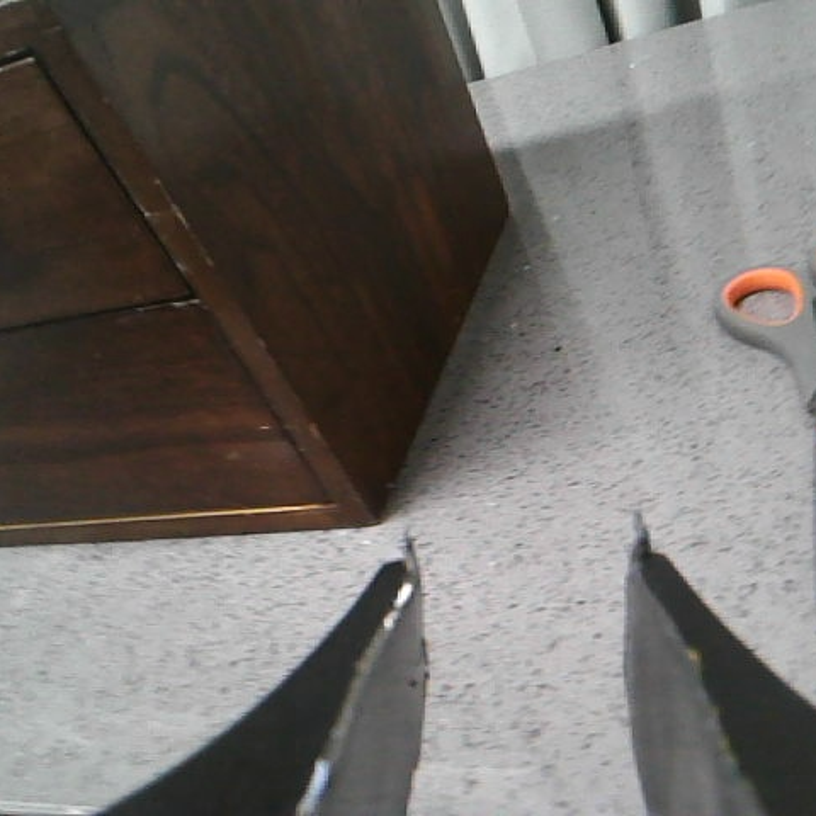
How far forward along the gripper's axis does the drawer at (73, 250) sit relative to the gripper's fingertips? Answer in a sentence. -> I'd say 0.164 m.
The gripper should point straight at the drawer at (73, 250). How far must it move in each in-plane direction? Answer in a sentence. -> You'd go 0.137 m to the left and 0.020 m up.
